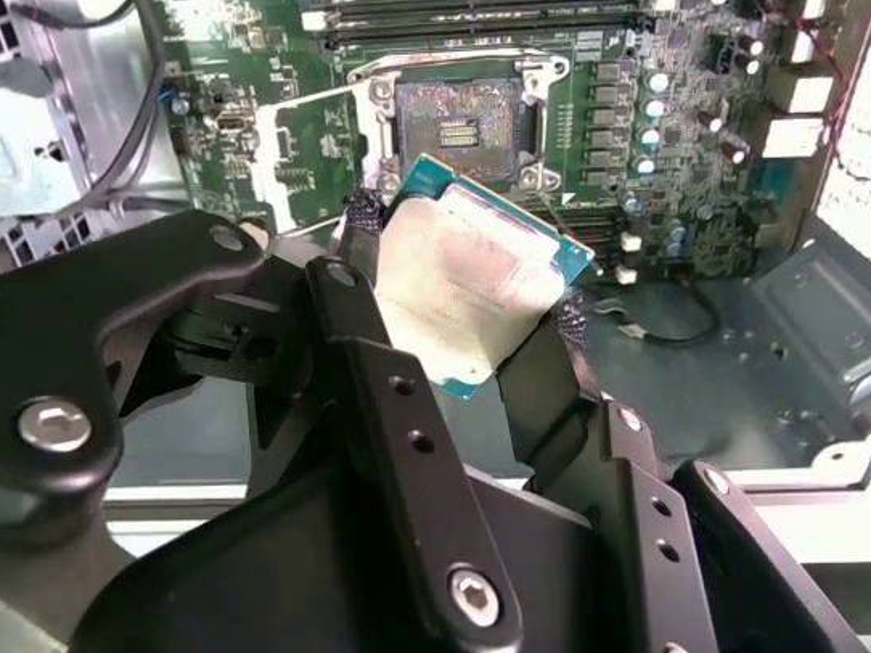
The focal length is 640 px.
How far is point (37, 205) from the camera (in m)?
0.251
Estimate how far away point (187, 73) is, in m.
0.299
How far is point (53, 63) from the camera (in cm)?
31.1
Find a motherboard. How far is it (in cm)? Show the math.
Location: (642, 94)
Endpoints: (169, 114), (826, 114)
Size in pixels = 826 - 169 = 657 px
Actual size ≈ 30.3 cm
Distance from the camera = focal length * actual size / size in pixels = 640 * 30.3 / 657 = 29.5 cm
